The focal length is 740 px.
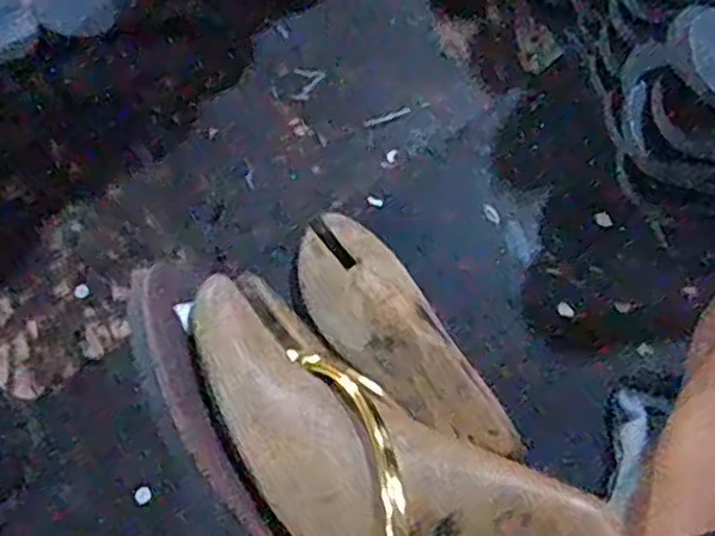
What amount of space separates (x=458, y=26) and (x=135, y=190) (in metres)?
0.329

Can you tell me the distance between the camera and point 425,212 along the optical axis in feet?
2.044

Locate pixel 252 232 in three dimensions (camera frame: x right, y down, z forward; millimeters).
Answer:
(-90, -30, 634)

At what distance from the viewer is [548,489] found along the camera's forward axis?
0.242 meters

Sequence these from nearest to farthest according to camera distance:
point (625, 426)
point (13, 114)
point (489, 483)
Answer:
point (489, 483), point (625, 426), point (13, 114)

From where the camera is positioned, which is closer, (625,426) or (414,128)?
(625,426)

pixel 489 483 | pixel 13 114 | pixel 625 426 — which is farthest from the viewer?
pixel 13 114

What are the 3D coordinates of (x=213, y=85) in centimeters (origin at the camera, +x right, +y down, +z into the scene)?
(-13.3, -16.8, 68.1)

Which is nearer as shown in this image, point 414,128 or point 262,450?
point 262,450

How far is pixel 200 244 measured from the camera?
2.082 feet

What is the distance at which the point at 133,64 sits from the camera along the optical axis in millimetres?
658

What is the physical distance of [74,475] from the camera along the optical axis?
56.7 cm

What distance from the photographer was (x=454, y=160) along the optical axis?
0.636 m

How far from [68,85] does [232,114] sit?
141mm

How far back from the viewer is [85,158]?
2.125 feet

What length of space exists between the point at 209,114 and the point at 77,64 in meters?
0.119

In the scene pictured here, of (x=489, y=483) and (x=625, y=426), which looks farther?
(x=625, y=426)

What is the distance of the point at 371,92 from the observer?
677 mm

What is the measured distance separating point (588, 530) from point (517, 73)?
0.491 m

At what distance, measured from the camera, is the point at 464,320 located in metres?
0.593

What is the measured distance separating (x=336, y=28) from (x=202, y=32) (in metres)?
0.124

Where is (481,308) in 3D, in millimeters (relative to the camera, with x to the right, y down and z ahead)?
(100, 32, 598)

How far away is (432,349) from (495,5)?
1.139 ft
